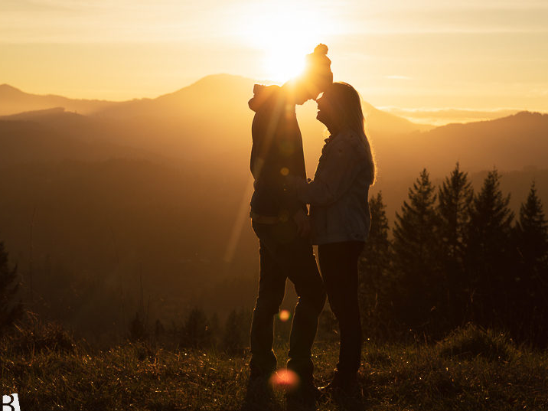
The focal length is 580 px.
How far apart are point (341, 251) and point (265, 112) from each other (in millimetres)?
1343

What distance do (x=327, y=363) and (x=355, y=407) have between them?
119 centimetres

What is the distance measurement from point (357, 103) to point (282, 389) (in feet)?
8.35

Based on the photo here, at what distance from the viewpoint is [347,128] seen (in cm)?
493

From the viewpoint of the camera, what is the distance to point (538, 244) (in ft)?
113

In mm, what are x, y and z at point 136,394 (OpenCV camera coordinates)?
(-1125, 1549, 4764)

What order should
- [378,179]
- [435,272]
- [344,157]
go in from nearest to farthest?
1. [344,157]
2. [378,179]
3. [435,272]

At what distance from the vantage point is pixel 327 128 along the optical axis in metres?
5.14

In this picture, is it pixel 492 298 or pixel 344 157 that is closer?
pixel 344 157

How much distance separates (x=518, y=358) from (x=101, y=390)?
13.2 ft

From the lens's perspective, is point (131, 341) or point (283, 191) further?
point (131, 341)

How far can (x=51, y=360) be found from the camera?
551 centimetres

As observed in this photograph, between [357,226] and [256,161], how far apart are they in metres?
1.04

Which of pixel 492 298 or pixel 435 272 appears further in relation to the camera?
pixel 435 272

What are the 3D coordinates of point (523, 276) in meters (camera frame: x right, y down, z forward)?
(14.15, 4.03, 32.36)

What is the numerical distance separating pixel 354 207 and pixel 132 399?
241 cm

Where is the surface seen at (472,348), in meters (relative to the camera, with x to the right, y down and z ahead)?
(2.13, 1.53, 6.14)

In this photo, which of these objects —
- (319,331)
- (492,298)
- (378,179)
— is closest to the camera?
(378,179)

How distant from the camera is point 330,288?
5.01 metres

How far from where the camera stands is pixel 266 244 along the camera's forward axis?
500cm

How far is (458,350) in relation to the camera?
20.1 ft

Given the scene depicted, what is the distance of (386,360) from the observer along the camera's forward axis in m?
5.81

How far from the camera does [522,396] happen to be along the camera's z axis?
4.76 meters
